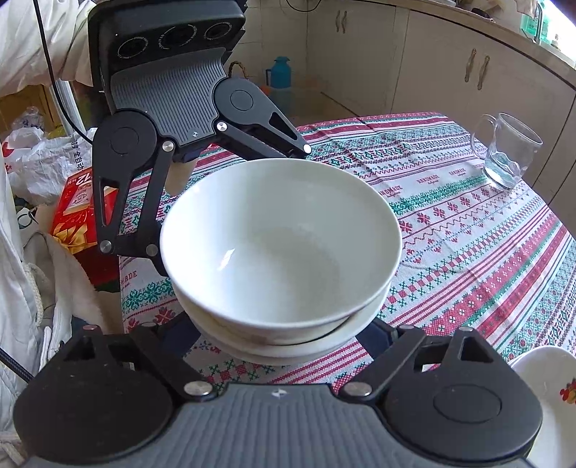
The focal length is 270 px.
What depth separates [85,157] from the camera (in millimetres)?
603

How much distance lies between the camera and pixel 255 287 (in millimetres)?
133

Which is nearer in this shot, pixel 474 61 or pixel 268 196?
pixel 268 196

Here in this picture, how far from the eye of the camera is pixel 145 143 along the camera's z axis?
0.137 metres

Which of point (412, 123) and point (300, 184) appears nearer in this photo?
point (300, 184)

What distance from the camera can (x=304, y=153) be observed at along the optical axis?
200mm

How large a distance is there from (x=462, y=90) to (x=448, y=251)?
911mm

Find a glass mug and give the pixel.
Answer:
[507, 155]

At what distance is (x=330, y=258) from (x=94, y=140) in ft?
0.503

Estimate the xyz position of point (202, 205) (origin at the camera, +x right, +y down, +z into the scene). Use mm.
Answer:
(-42, -14, 129)

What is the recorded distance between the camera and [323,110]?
64.12 inches

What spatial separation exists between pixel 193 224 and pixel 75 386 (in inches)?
3.63

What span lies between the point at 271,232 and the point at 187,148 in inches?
2.94

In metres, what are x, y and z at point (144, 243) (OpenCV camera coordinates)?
(-0.080, 0.005, 0.136)

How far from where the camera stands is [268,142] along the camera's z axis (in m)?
0.193

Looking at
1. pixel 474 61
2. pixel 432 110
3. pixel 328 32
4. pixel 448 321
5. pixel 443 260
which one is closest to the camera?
pixel 448 321

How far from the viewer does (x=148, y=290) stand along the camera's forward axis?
7.62 inches

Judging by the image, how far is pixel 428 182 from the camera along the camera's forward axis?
0.294 m
